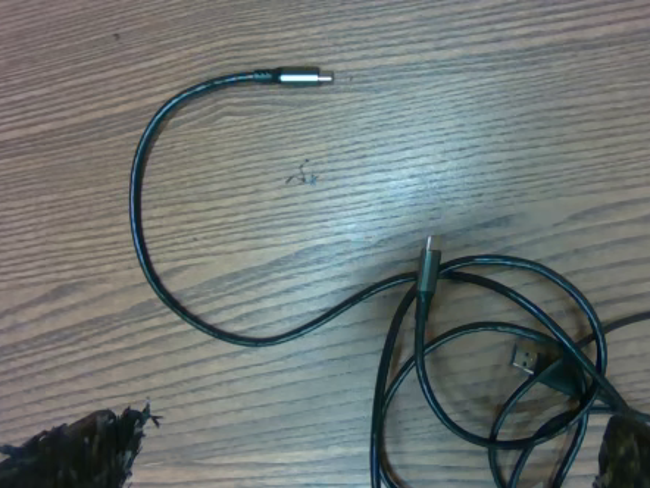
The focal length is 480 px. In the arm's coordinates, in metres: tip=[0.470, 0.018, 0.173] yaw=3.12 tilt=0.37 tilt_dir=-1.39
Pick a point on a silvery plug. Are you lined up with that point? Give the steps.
Silvery plug: at (302, 77)
Spot straight below the gripper: (397, 304)
Error right in the picture ≈ -0.054 m
Error up in the picture ≈ 0.126 m
Picture right, in the arm's axes = (cos(yaw), sin(yaw)) = (cos(3.12), sin(3.12)) = (-1.000, 0.022)
Picture up, in the arm's axes = (-sin(yaw), cos(yaw)) = (-0.022, -1.000)
Move = error right × picture right + error up × picture up = -0.054 × (-1.000, 0.022) + 0.126 × (-0.022, -1.000) = (0.051, -0.127) m
New position = tip + move = (0.470, 0.018) + (0.051, -0.127) = (0.521, -0.109) m
Distance to move = √(0.051² + (-0.127)²) = 0.137 m
Lined up (within 0.02 m)? 0.137 ≥ 0.02, so no
